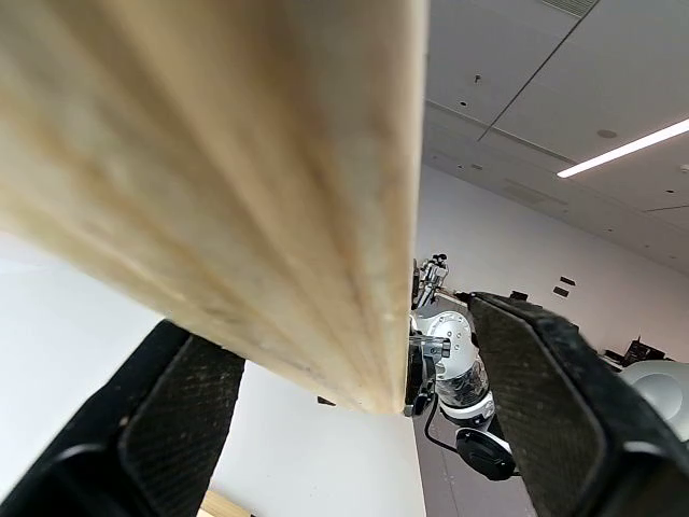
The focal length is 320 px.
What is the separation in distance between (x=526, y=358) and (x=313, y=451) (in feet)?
1.528

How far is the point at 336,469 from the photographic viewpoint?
0.450m

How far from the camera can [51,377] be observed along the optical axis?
39.3 cm

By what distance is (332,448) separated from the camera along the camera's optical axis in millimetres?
485

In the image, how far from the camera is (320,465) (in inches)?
17.47

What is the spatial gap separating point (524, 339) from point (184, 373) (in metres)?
0.067

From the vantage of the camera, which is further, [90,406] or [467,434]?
[467,434]

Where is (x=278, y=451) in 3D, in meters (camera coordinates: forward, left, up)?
(0.434, 0.102, -0.229)

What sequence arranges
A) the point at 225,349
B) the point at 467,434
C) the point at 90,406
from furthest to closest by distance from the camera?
the point at 467,434 → the point at 225,349 → the point at 90,406

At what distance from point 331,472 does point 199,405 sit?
44.4cm

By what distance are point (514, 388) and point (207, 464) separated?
0.069m

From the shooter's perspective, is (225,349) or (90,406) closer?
(90,406)

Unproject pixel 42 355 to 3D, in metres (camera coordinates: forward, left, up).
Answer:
(0.418, 0.403, -0.098)

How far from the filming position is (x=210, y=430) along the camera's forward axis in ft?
0.230

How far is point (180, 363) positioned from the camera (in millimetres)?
60

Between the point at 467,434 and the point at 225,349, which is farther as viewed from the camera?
the point at 467,434

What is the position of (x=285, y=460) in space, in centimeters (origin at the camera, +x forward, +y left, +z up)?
(42.6, 9.0, -23.5)

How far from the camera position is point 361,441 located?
0.532m

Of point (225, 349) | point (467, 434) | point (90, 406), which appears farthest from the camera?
point (467, 434)

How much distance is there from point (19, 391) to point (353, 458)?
41.7cm

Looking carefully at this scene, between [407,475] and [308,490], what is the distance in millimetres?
178

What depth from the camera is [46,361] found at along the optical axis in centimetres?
41.3

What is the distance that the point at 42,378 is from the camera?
1.266ft
